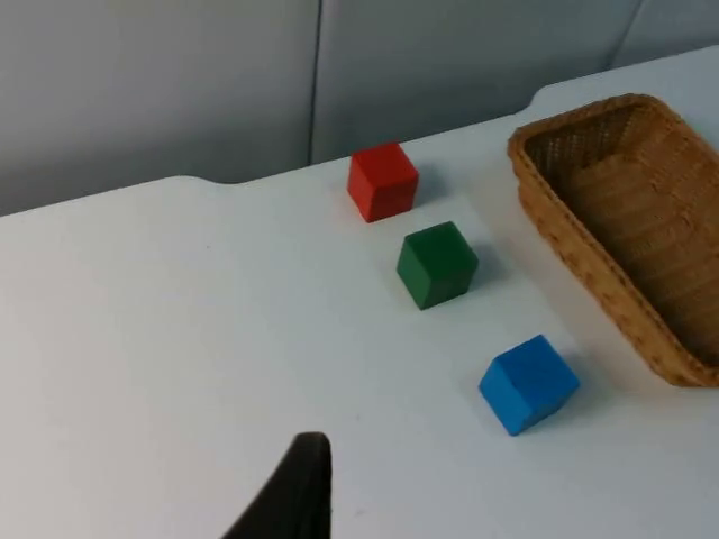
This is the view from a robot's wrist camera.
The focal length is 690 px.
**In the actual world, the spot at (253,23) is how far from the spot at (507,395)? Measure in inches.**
15.8 in

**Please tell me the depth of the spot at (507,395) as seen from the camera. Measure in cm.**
53.6 cm

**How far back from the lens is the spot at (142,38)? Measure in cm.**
60.4 cm

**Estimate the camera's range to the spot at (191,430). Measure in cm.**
53.0 cm

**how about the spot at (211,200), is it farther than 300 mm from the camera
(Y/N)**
Y

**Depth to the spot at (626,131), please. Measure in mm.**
728 mm

